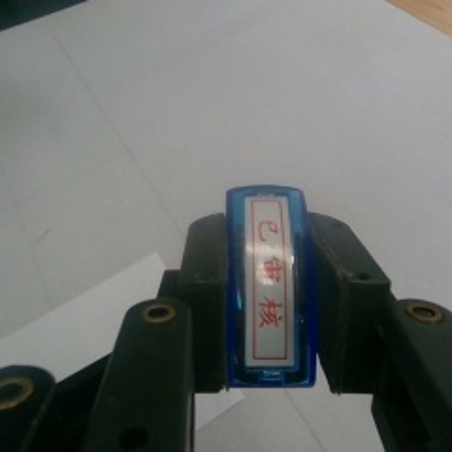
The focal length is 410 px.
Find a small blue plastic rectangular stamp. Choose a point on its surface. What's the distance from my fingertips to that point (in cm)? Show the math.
Where the fingertips would meet: pixel (261, 249), depth ≈ 11.2 cm
Small blue plastic rectangular stamp: pixel (272, 287), depth ≈ 8.9 cm
Forward = object depth − fingertip depth = 8.9 − 11.2 = -2.3 cm
Right of the fingertips ≈ 0.1 cm
Down from the fingertips ≈ 0.7 cm
Straight-line distance = √(forward² + right² + down²) = √((-2.3)² + 0.1² + 0.7²) = 2.4 cm
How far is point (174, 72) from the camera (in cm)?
37.1
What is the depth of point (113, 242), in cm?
27.4
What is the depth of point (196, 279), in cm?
7.7
